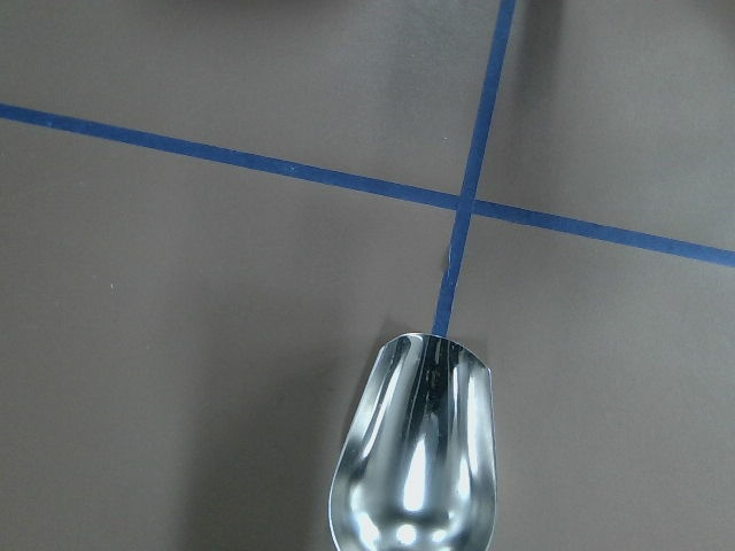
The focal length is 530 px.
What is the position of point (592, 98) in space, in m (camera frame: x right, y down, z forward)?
(0.149, -0.118, 0.355)

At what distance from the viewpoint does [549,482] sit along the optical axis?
0.342 meters

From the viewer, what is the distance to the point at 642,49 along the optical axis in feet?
1.169

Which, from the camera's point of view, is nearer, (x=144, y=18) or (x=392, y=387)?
(x=392, y=387)

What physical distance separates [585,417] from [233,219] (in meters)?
0.264

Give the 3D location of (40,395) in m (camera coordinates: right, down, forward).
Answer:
(-0.216, 0.080, 0.348)

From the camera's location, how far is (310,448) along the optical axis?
345 mm

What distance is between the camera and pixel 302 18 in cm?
36.1

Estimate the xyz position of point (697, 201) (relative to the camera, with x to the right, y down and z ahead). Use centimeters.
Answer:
(21.7, -4.8, 35.0)

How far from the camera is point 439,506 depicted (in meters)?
0.313

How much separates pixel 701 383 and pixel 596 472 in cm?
8.9

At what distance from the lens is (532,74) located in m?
0.356

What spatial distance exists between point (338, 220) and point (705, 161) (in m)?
0.247

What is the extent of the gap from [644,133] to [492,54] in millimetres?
115

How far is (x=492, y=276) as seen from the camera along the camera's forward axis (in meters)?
0.349

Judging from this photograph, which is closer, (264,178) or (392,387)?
(392,387)

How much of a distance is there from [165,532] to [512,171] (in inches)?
12.87

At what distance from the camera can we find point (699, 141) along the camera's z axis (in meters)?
0.352

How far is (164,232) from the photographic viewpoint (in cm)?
35.4

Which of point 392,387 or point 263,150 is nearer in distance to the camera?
point 392,387

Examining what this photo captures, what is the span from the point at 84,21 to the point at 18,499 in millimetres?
323
